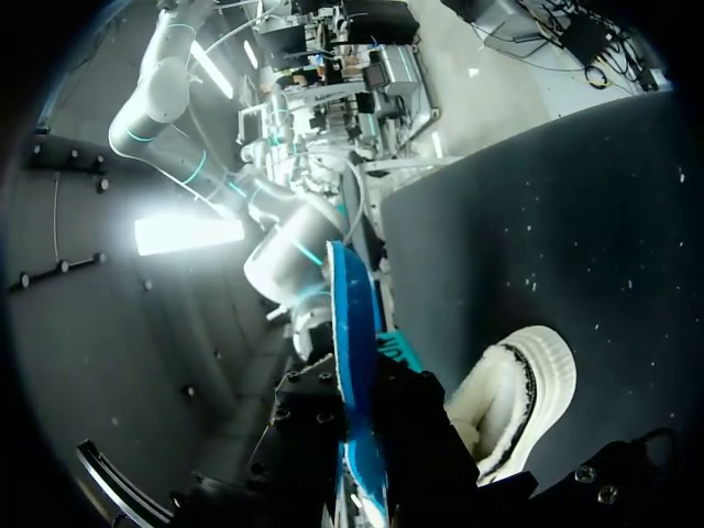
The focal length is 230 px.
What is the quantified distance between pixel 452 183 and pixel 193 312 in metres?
3.422

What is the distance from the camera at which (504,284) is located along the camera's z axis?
17.9 cm

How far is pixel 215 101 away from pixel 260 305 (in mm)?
4331

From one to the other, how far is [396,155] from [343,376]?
2.784 metres

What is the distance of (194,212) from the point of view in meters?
2.583

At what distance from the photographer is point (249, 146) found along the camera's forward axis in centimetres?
112.1

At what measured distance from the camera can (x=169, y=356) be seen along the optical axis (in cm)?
196.5

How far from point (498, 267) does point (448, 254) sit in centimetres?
10.9

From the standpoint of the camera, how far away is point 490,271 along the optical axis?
0.200 m

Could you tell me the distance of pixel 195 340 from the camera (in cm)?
252.3

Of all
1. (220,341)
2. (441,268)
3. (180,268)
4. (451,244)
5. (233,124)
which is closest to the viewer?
(451,244)

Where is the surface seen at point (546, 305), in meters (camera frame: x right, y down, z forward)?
(0.136, 0.025, 0.126)

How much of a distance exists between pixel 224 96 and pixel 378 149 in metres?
3.429

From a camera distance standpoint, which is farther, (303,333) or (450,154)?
(450,154)

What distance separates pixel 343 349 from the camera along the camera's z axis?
0.274ft

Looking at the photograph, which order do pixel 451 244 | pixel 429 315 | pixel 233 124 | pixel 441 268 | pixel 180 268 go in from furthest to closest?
pixel 233 124 → pixel 180 268 → pixel 429 315 → pixel 441 268 → pixel 451 244

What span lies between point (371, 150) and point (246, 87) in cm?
320.9

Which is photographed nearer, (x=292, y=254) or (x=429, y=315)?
(x=292, y=254)

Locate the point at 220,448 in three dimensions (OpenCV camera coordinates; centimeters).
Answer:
(-194.1, 250.8, 211.1)

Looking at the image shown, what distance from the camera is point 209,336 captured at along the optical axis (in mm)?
2869

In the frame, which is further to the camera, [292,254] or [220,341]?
[220,341]

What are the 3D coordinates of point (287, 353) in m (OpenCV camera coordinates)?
(-1.414, 1.669, 4.315)

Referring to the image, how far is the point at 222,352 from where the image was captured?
310.6cm
